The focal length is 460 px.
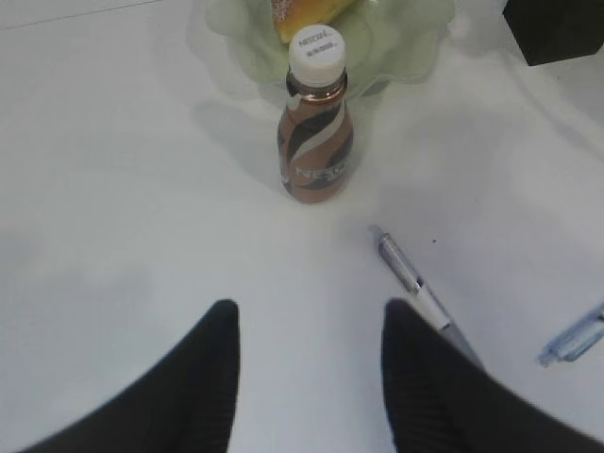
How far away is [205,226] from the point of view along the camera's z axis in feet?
1.29

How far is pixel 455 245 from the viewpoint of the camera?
385 mm

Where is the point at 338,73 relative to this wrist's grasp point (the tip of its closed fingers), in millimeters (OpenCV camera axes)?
(18, -111, 145)

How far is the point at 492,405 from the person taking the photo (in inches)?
2.89

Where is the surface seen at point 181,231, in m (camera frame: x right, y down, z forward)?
(-0.102, 0.017, 0.392)

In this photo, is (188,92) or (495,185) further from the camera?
(188,92)

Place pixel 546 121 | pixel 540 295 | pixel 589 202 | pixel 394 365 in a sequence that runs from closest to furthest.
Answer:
pixel 394 365 < pixel 540 295 < pixel 589 202 < pixel 546 121

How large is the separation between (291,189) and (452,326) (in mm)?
165

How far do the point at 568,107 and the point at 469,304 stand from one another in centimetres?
21.7

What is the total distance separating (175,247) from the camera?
1.267 ft

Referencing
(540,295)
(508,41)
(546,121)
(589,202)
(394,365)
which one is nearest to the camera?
(394,365)

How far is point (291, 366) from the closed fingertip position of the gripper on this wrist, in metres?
0.24

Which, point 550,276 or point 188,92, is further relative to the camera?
point 188,92

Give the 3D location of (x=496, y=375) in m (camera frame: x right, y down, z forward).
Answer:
(0.144, 0.121, 0.347)

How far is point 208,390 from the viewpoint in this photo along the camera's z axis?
0.09 metres

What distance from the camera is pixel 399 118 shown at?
43.3 centimetres

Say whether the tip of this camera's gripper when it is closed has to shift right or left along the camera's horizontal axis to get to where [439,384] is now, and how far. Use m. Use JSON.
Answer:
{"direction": "right", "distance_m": 0.021}

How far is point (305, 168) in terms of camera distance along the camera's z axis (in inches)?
13.24

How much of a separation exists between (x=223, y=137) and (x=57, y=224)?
6.25 inches

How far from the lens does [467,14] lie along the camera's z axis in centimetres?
47.9

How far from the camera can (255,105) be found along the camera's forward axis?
0.44 meters

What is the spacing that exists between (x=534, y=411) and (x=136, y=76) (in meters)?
0.46

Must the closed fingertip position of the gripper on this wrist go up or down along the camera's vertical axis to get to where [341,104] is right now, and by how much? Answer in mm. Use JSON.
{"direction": "up", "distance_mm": 99}

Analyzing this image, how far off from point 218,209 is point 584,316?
0.30 meters

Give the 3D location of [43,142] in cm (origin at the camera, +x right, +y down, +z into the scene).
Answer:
(-23.5, -6.2, 42.5)

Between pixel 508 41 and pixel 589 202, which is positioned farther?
pixel 508 41

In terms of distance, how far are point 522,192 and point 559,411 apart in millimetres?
173
